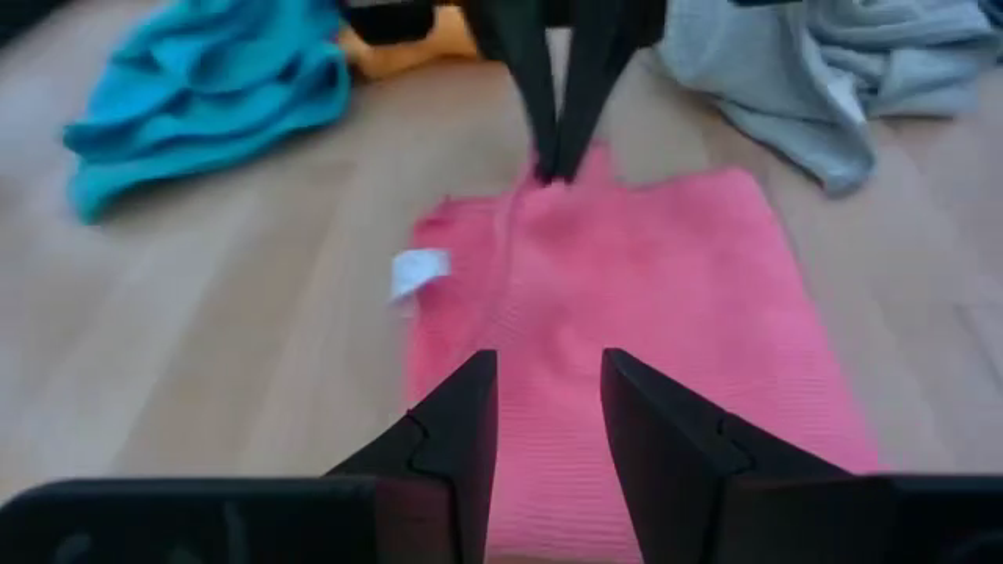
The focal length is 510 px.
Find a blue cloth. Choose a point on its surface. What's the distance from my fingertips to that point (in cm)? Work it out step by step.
Where the fingertips would meet: pixel (552, 375), depth ≈ 11.0 cm
Blue cloth: pixel (224, 77), depth ≈ 30.8 cm
Forward = object depth − fingertip depth = 30.8 − 11.0 = 19.8 cm
Right of the fingertips ≈ -18.2 cm
Down from the fingertips ≈ -14.7 cm
Total distance = √(forward² + right² + down²) = √(19.8² + (-18.2)² + (-14.7)²) = 30.6 cm
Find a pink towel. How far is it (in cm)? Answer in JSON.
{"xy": [649, 271], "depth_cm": 20.8}
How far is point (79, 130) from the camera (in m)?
0.276
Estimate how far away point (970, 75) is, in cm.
25.6
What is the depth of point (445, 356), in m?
0.187
